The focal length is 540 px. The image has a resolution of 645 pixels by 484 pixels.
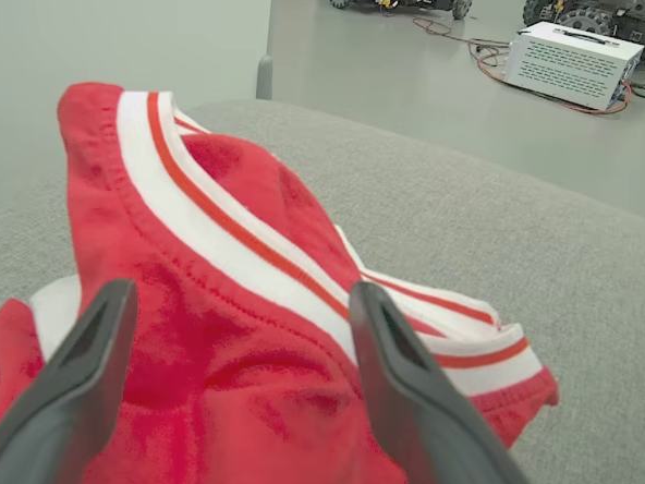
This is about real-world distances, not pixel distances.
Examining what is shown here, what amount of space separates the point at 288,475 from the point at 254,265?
0.05 meters

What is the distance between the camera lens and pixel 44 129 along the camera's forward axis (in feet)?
2.18

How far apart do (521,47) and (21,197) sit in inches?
72.16

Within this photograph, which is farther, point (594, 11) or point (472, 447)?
point (594, 11)

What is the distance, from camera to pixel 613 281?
37.0 cm

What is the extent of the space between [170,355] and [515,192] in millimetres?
382

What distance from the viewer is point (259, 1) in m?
0.98

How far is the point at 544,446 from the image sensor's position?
248mm

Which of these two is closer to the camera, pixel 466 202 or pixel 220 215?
pixel 220 215

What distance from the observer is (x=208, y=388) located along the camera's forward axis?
0.13 m

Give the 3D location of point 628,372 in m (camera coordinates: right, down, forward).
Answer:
(0.156, 0.068, 0.302)

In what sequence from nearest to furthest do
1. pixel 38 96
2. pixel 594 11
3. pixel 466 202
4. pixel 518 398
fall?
pixel 518 398 → pixel 466 202 → pixel 38 96 → pixel 594 11

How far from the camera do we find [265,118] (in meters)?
0.52

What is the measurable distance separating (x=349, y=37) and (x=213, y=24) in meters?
1.43

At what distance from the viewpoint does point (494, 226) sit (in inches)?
15.69

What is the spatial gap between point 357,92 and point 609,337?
1550mm

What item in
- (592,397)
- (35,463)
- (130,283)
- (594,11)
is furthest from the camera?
(594,11)

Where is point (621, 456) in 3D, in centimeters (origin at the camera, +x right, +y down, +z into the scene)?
(13.2, 9.6, 25.6)

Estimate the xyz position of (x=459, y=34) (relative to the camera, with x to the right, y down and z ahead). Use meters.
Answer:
(0.564, -0.878, 2.433)

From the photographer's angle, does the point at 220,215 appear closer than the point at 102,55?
Yes

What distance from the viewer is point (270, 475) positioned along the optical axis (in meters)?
0.12

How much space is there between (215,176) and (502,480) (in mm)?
114

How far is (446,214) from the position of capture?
40.0 cm
